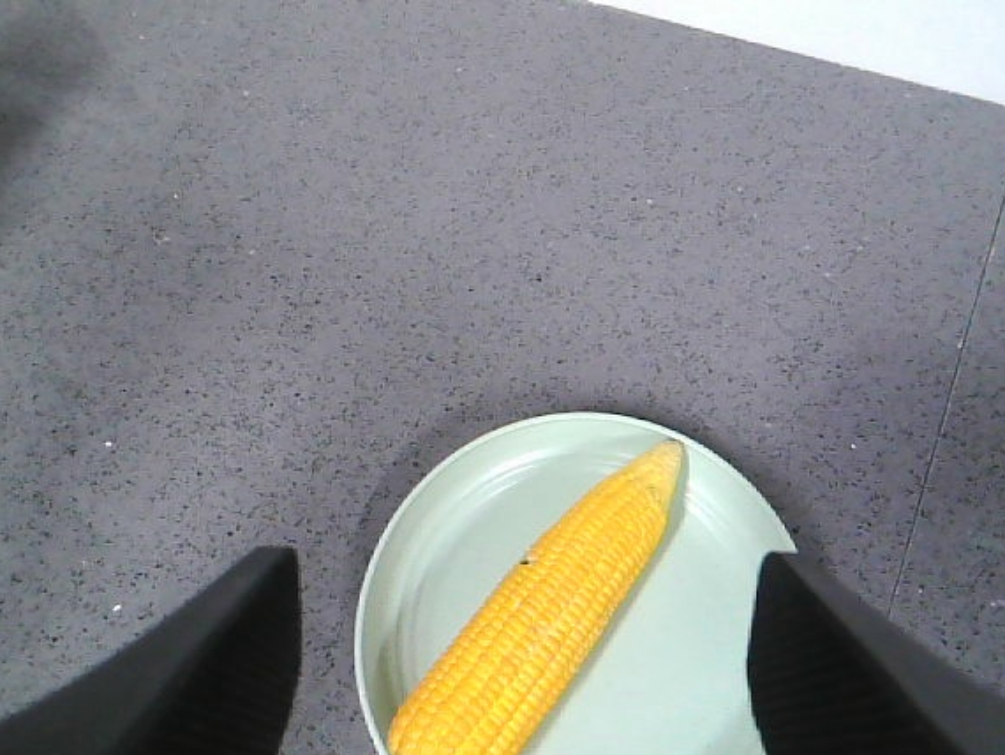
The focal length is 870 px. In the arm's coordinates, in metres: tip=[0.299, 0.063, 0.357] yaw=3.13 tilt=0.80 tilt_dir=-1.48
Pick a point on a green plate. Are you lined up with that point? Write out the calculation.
Green plate: pixel (647, 754)
Going straight down, the gripper lands at: (584, 732)
Offset right in the picture: about 0.025 m
Offset up in the picture: about -0.008 m
Picture right, in the arm's axes = (cos(yaw), sin(yaw)) = (cos(3.13), sin(3.13)) = (-1.000, 0.012)
Picture up, in the arm's axes = (-sin(yaw), cos(yaw)) = (-0.012, -1.000)
Move = offset right * picture right + offset up * picture up = 0.025 * (-1.000, 0.012) + (-0.008) * (-0.012, -1.000) = (-0.025, 0.008) m
New position = tip + move = (0.299, 0.063) + (-0.025, 0.008) = (0.274, 0.071) m
Length of the move = sqrt((-0.025)^2 + 0.008^2) = 0.026 m
Lined up (within 0.02 m)? 0.026 >= 0.02, so no
